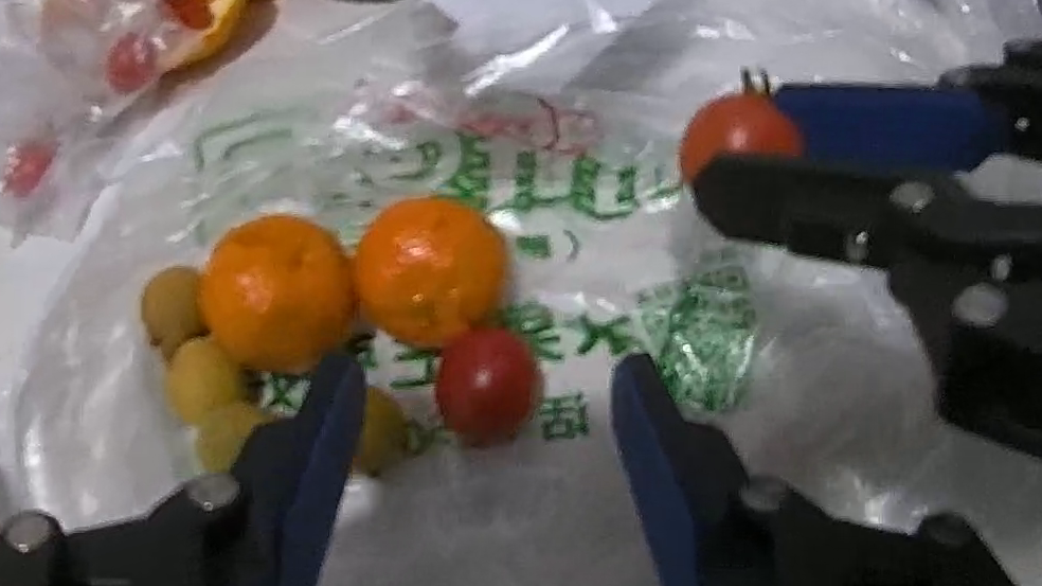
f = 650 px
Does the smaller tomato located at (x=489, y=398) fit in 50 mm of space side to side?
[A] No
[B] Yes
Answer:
[B] Yes
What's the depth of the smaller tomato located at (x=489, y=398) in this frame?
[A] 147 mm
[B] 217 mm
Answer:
[A] 147 mm
